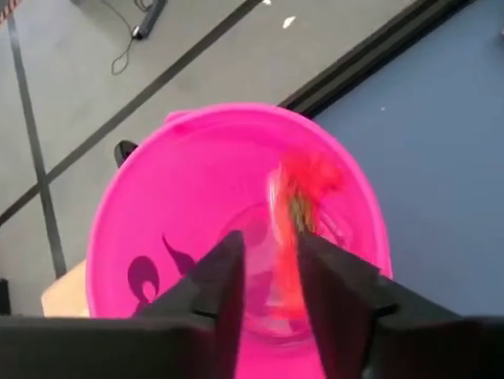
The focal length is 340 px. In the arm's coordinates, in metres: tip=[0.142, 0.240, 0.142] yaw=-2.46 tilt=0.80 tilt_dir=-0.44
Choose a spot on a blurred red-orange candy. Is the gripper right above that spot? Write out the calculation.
Blurred red-orange candy: pixel (304, 191)
Going straight down, the gripper lands at: (340, 287)
Offset right in the picture: about -0.001 m
Offset up in the picture: about 0.039 m
Picture right, in the arm's axes = (cos(yaw), sin(yaw)) = (cos(-2.46), sin(-2.46)) = (-0.777, -0.630)
Picture up, in the arm's axes = (-sin(yaw), cos(yaw)) = (0.630, -0.777)
Move = offset right * picture right + offset up * picture up = -0.001 * (-0.777, -0.630) + 0.039 * (0.630, -0.777) = (0.025, -0.030) m
New position = tip + move = (0.142, 0.240) + (0.025, -0.030) = (0.167, 0.210) m
Distance to move = sqrt(0.025^2 + (-0.030)^2) = 0.039 m
Lined up (within 0.02 m)? 0.039 >= 0.02, so no
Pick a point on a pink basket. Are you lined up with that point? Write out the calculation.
Pink basket: pixel (132, 212)
Going straight down, the gripper lands at: (340, 287)
Offset right in the picture: about -0.100 m
Offset up in the picture: about 0.039 m
Picture right, in the arm's axes = (cos(yaw), sin(yaw)) = (cos(-2.46), sin(-2.46)) = (-0.777, -0.630)
Picture up, in the arm's axes = (-sin(yaw), cos(yaw)) = (0.630, -0.777)
Move = offset right * picture right + offset up * picture up = -0.100 * (-0.777, -0.630) + 0.039 * (0.630, -0.777) = (0.102, 0.033) m
New position = tip + move = (0.142, 0.240) + (0.102, 0.033) = (0.244, 0.273) m
Distance to move = sqrt(0.102^2 + 0.033^2) = 0.107 m
Lined up (within 0.02 m)? 0.107 >= 0.02, so no
